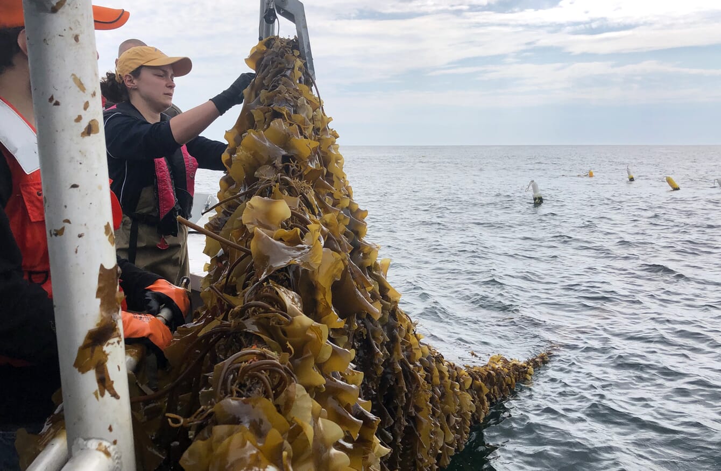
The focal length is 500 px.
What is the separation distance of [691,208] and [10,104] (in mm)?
29439

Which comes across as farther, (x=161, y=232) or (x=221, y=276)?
(x=161, y=232)

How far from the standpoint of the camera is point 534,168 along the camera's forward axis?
235ft

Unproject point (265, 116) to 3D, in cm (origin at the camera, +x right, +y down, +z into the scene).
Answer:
(-42, -52, 218)

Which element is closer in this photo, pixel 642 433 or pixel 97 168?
pixel 97 168

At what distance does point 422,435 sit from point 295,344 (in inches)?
73.3

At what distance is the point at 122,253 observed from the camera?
256cm

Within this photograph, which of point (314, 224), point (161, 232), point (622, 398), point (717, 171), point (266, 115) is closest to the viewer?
point (314, 224)

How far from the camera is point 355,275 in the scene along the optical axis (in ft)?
5.99

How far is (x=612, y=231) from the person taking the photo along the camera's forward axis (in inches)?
738

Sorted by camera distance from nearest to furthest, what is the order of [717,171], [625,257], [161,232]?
[161,232]
[625,257]
[717,171]

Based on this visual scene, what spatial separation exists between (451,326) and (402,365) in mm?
5925

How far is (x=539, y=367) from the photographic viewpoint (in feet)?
21.5

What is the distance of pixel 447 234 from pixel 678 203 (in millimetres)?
16336

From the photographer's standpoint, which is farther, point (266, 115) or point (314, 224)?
point (266, 115)

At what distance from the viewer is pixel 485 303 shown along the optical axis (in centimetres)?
975

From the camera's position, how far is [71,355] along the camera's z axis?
27.5 inches

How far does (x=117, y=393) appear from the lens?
28.9 inches

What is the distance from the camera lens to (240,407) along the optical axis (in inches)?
33.5

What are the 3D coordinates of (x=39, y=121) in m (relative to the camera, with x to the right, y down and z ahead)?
(-0.42, -0.15, 0.65)

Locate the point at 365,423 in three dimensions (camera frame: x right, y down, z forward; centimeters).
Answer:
(1, 46, 121)

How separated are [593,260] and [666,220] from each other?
31.6 ft

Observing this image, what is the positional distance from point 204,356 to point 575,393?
5856 millimetres
